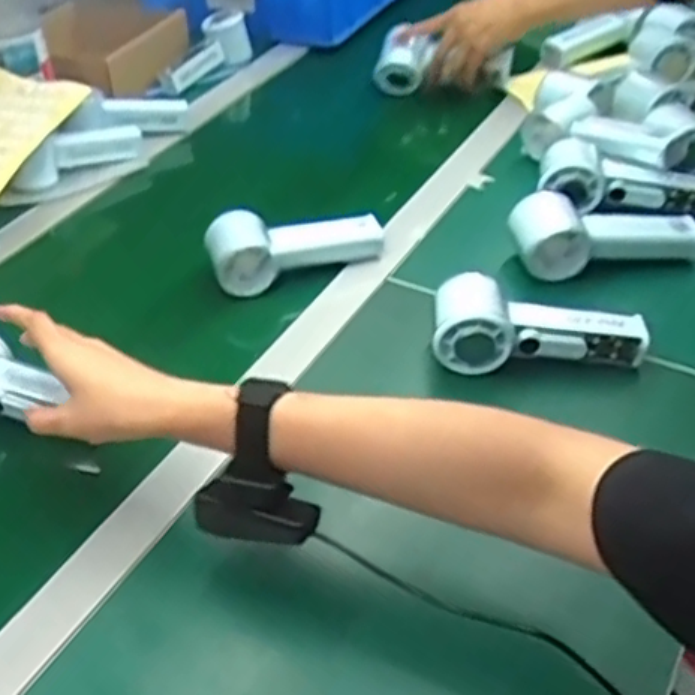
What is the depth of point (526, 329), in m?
0.604
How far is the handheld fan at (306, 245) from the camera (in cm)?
75.4
